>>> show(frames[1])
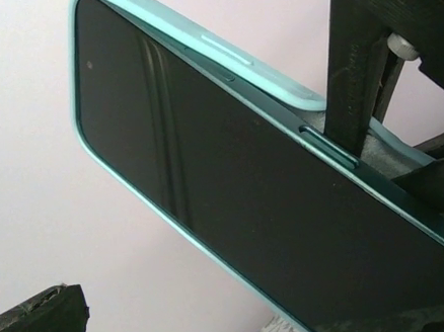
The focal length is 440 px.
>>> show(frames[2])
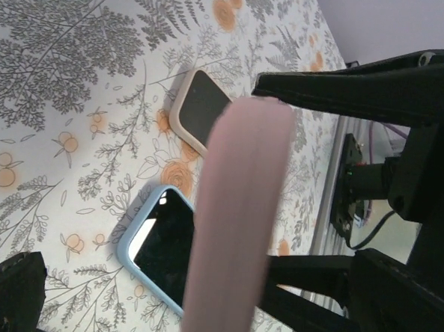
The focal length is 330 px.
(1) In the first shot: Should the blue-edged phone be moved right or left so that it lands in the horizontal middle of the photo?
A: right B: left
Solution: B
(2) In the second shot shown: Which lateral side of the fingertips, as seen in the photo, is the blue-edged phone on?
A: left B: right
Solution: A
